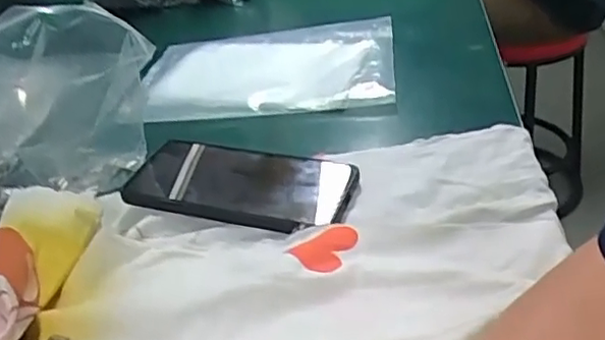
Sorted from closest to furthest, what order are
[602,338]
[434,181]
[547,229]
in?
[602,338] → [547,229] → [434,181]

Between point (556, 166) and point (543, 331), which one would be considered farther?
point (556, 166)

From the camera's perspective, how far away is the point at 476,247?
400mm

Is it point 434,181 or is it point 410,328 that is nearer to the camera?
point 410,328

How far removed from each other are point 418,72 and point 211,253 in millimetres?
303

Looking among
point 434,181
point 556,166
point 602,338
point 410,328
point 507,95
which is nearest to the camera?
point 602,338

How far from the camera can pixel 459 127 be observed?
546 millimetres

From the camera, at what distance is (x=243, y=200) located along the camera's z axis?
17.81 inches

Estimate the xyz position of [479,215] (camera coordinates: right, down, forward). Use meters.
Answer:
(0.114, 0.029, 0.423)

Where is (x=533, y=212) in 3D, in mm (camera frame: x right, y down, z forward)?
(149, 27, 423)

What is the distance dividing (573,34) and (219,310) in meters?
1.179

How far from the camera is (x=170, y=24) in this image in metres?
0.871

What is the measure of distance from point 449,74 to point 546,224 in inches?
9.81

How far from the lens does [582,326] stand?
252mm

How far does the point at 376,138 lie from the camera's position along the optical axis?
575mm

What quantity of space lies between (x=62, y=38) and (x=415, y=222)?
268 mm

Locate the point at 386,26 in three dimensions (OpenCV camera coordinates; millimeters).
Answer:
(90, -153, 702)

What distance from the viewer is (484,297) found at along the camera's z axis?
1.170 ft

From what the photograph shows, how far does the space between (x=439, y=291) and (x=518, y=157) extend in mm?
151

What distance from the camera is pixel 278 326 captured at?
0.364m

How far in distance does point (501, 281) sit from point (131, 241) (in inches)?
9.30

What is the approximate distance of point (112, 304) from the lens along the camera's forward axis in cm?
39.0

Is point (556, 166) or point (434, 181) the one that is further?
point (556, 166)
